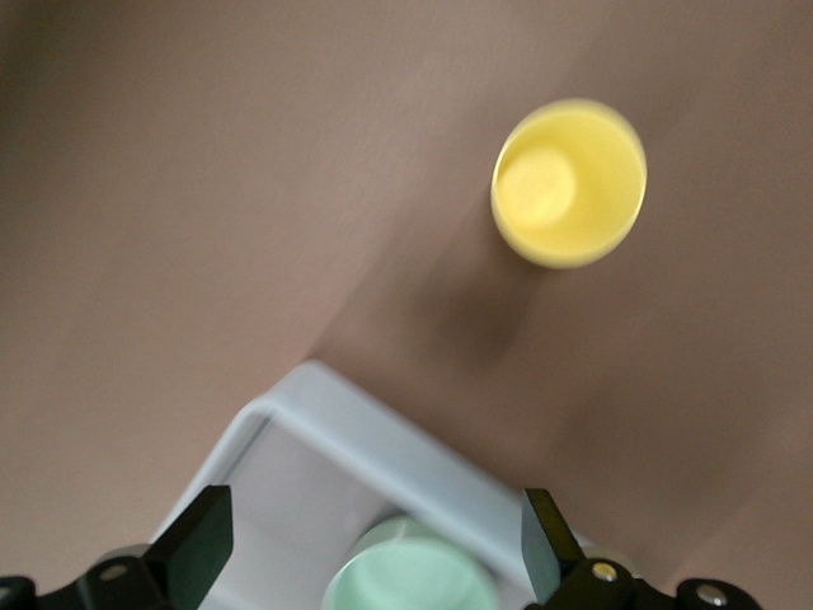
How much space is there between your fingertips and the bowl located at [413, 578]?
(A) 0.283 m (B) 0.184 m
A
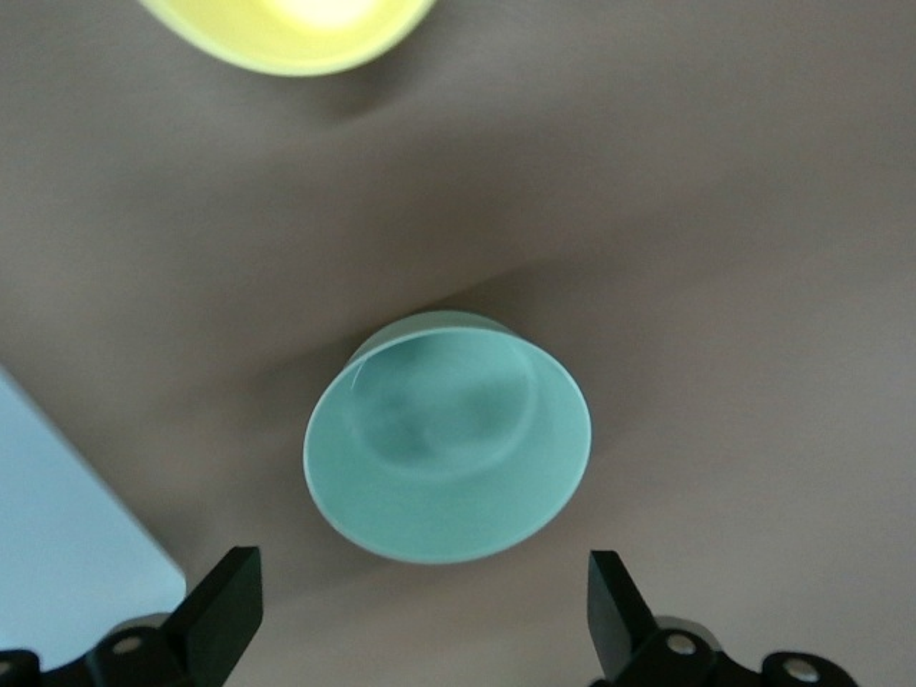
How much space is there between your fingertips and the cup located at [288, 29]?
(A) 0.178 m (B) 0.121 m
A
